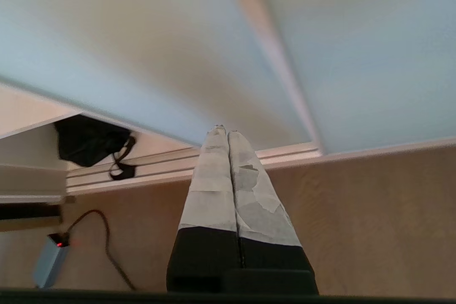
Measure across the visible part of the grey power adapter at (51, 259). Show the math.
True size ≈ 10.6 cm
Endpoints: (40, 255), (62, 263)
Size in pixels = √((62 - 40)² + (263 - 255)²) = 23 px
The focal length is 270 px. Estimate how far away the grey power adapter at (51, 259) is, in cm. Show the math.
Distance from the camera = focal length · true size / size in pixels = 270 · 10.6 / 23 = 124.4 cm
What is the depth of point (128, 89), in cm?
36.0
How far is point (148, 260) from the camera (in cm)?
105.6
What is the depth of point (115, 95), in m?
0.370
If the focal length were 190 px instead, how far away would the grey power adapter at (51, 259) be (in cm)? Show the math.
Distance from the camera = focal length · true size / size in pixels = 190 · 10.6 / 23 = 87.6 cm
